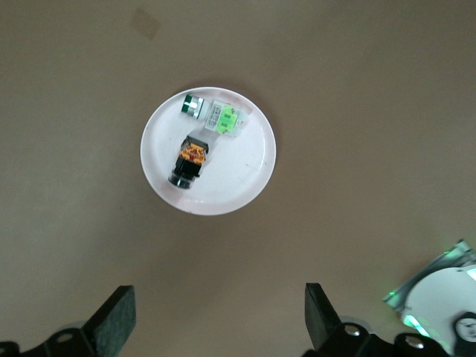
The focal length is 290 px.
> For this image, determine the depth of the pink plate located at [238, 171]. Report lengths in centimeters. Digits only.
42.9
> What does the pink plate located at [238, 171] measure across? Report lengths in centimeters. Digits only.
18.6
